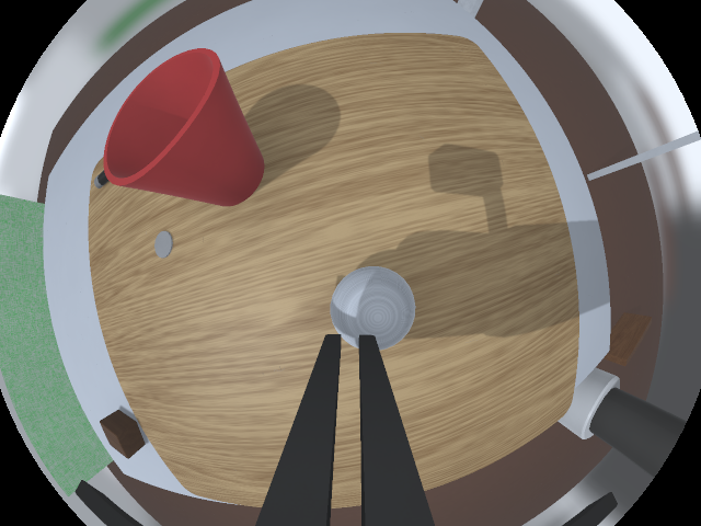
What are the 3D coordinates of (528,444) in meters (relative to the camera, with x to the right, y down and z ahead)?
(1.418, 1.444, 1.039)

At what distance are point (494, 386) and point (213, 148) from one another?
22.4 centimetres

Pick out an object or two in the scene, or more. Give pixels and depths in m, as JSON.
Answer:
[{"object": "coin", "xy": [163, 244], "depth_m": 0.135}, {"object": "ball", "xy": [372, 306], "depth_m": 0.094}, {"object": "cup", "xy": [199, 149], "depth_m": 0.066}]

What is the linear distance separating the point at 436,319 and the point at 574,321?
0.499 feet

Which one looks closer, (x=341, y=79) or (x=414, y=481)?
(x=414, y=481)

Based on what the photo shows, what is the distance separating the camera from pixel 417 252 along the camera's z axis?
0.137 metres

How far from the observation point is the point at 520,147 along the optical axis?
138 millimetres

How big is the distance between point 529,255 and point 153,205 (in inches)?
11.70

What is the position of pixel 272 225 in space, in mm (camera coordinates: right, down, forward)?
(-49, -23, 137)

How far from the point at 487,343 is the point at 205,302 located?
0.198 meters

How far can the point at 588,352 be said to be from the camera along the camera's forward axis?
0.452 ft

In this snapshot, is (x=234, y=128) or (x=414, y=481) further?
(x=234, y=128)

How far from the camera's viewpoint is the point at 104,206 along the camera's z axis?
5.40 inches

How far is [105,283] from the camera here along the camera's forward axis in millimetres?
136

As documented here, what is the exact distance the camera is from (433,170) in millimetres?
138

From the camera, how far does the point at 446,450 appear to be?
0.135 meters

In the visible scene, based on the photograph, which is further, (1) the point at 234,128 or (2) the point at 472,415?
(2) the point at 472,415

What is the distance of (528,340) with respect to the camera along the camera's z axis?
136 mm
